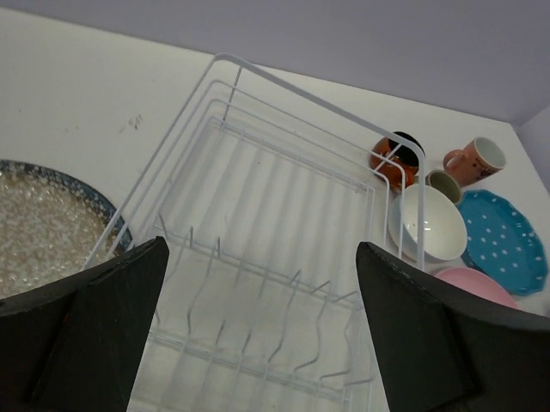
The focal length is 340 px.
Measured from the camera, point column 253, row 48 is 571 millimetres away.
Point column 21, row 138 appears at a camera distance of 397 millimetres.
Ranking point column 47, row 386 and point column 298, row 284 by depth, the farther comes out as point column 298, row 284.
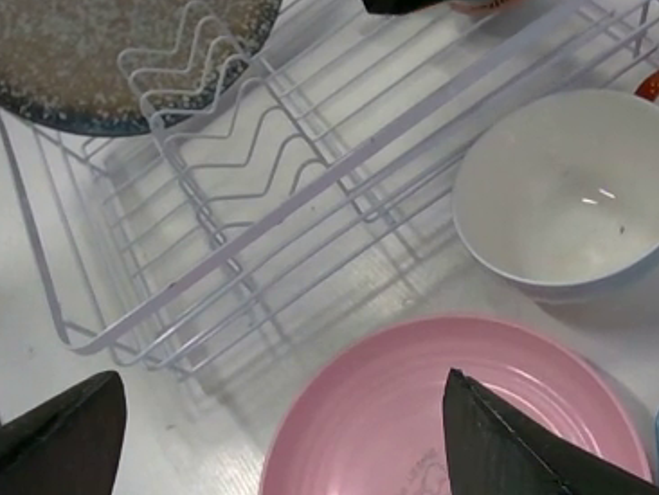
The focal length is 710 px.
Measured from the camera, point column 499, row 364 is 385 millimetres away.
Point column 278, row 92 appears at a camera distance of 584 millimetres.
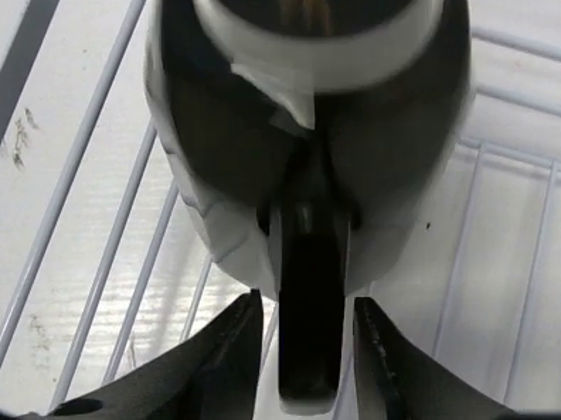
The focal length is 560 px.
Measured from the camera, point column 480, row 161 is 235 millimetres away.
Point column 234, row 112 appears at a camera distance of 90 millimetres.
